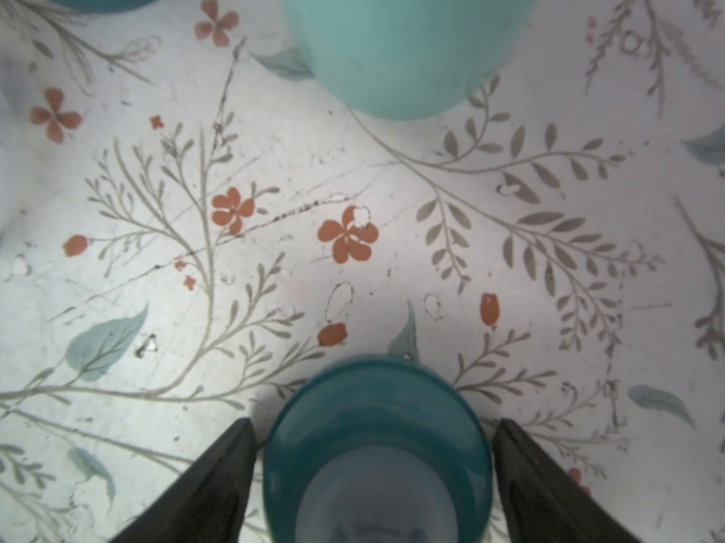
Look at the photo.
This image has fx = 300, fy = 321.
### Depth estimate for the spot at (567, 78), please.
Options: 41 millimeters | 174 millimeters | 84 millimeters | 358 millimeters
84 millimeters

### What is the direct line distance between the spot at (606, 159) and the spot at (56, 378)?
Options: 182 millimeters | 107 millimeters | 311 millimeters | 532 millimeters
182 millimeters

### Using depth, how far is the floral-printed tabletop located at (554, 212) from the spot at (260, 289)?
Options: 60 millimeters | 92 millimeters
92 millimeters

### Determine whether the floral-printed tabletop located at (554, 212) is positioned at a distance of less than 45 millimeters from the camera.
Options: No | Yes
No

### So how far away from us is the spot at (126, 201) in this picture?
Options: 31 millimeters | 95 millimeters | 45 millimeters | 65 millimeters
95 millimeters

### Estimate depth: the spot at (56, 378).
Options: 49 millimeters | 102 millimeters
102 millimeters

